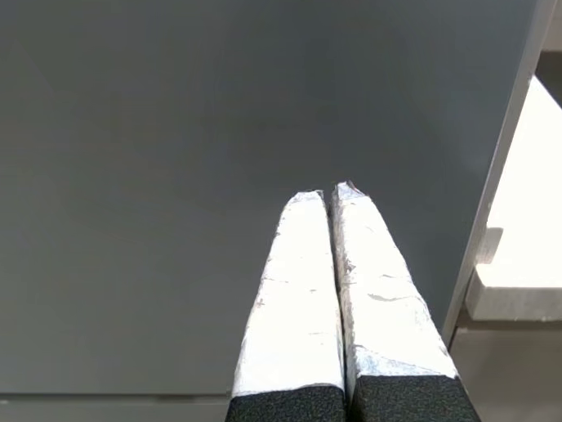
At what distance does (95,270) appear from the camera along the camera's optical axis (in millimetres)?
306

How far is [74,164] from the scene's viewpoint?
0.856 feet

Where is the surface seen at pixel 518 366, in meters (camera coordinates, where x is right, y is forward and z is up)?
(0.219, 0.483, -0.144)

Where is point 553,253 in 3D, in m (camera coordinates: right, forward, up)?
(0.223, 0.433, -0.035)

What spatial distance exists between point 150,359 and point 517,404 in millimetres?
379

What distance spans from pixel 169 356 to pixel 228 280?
8.6 centimetres

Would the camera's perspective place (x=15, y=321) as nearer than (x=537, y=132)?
Yes

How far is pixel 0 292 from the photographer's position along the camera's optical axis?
315 mm

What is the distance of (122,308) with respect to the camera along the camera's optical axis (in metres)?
0.327

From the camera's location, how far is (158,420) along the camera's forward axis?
0.409 m

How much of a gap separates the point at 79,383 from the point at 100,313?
0.268 ft

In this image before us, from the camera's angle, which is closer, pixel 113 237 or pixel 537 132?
pixel 113 237

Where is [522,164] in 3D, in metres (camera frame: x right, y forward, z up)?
(0.239, 0.529, 0.046)

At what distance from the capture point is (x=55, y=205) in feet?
0.903

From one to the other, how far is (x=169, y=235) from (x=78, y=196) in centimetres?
5.1

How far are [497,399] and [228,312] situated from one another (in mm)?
336

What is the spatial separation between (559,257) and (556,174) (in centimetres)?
12.2

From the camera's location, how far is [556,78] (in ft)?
2.647

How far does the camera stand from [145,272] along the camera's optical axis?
30.8 cm

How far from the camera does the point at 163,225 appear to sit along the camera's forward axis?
0.939 ft
